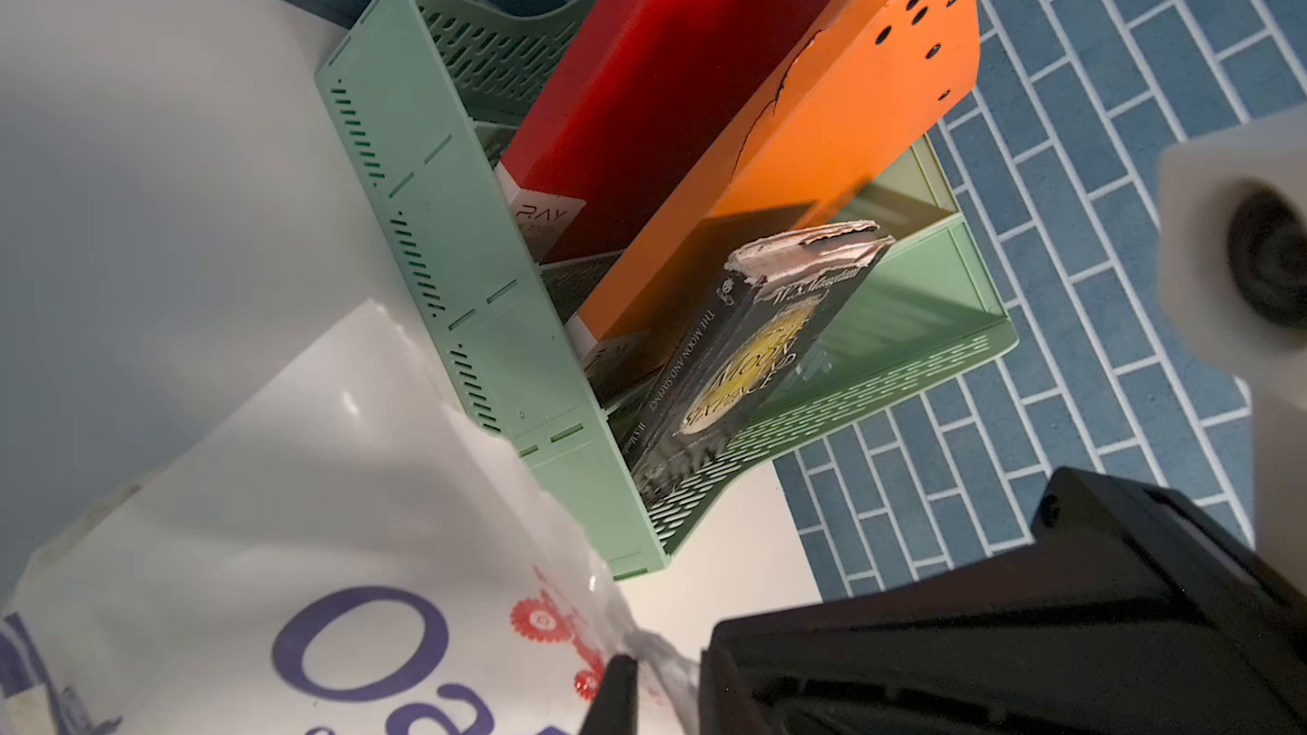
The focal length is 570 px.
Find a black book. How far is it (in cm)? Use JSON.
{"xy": [786, 284], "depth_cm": 25.4}
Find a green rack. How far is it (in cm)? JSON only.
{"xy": [435, 68], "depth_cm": 29.2}
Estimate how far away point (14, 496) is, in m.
0.183
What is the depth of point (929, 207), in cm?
42.5
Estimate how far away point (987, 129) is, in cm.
60.3
